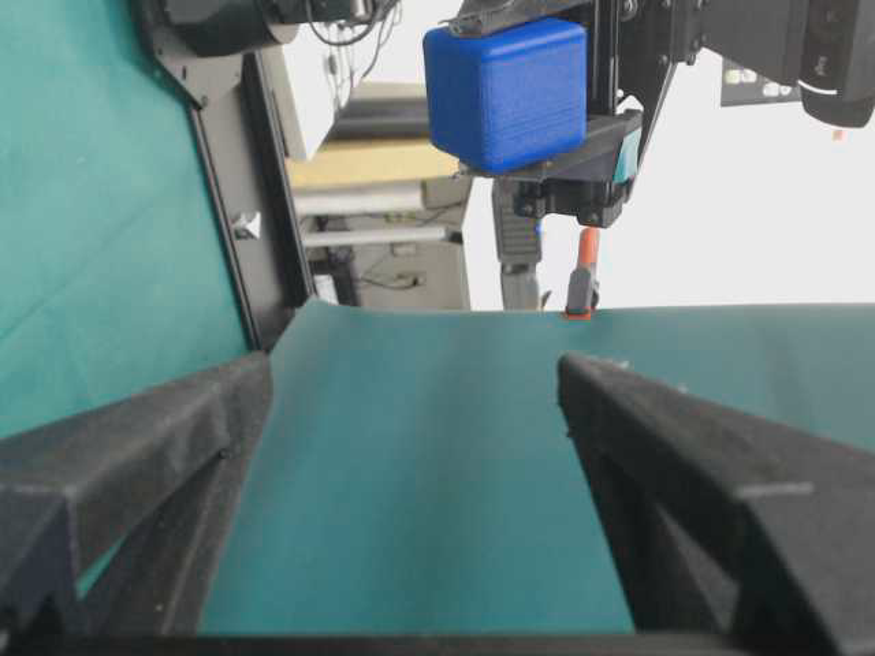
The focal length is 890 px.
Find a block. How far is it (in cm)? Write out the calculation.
Location: (507, 90)
Endpoints: (428, 104), (587, 90)
Span in pixels = sqrt((587 - 428)**2 + (104 - 90)**2) = 160 px
True span ~ 5.1 cm
Depth = focal length * true span / span in pixels = 890 * 5.1 / 160 = 28.4 cm
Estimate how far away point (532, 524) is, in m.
0.621
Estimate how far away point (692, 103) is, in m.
2.246
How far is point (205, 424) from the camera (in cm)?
12.1
